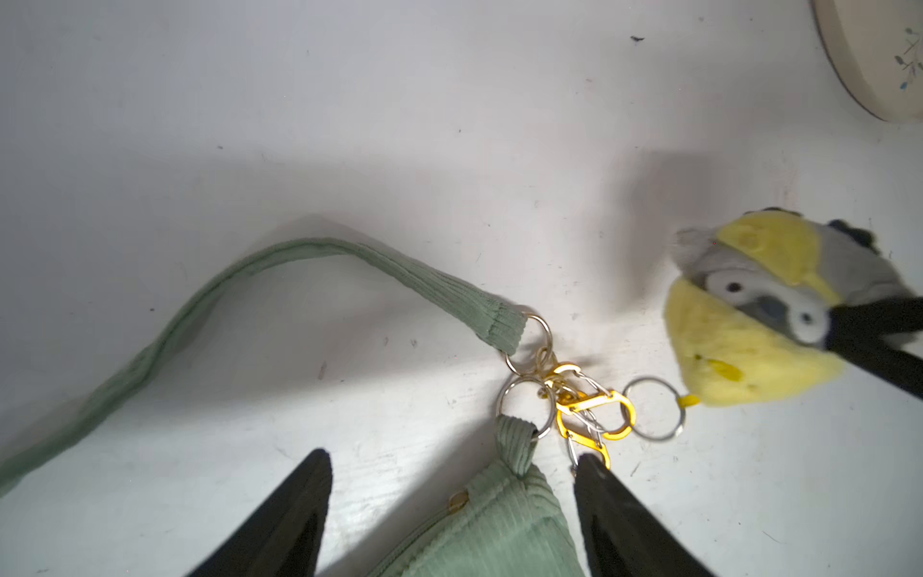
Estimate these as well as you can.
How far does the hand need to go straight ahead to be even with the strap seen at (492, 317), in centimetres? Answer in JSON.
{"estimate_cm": 7.8}

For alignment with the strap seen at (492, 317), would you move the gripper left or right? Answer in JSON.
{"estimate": "right"}

